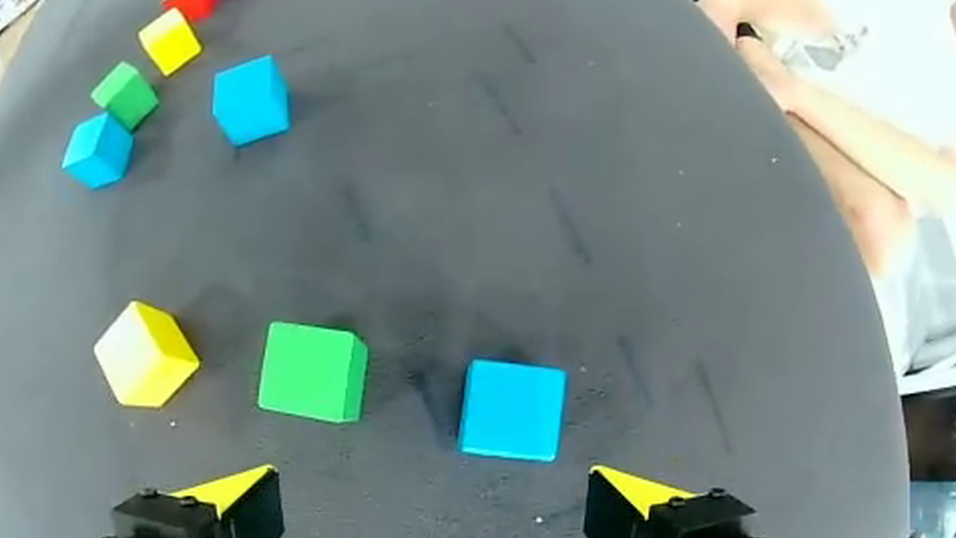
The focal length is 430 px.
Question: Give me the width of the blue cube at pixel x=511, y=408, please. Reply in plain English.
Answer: About 3.3 centimeters, judging by the image.

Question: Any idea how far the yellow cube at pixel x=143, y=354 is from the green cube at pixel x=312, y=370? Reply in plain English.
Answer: That's roughly 7.1 centimeters.

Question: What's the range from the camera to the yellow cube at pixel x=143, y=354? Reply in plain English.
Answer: Maybe 13.0 centimeters.

